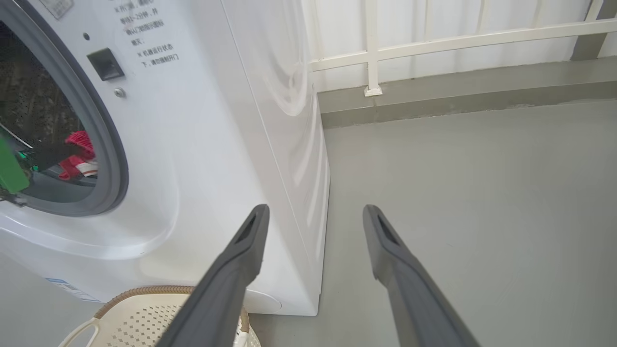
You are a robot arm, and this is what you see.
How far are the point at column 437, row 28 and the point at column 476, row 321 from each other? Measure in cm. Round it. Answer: It's about 110 centimeters.
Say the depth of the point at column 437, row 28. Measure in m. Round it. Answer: The depth is 0.96 meters.
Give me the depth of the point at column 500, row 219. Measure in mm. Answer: Somewhere near 562 millimeters.
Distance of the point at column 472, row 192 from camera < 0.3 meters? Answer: no
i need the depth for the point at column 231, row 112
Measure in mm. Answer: 190 millimeters from the camera.
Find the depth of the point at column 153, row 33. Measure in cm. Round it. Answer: I'd say 15 centimeters.
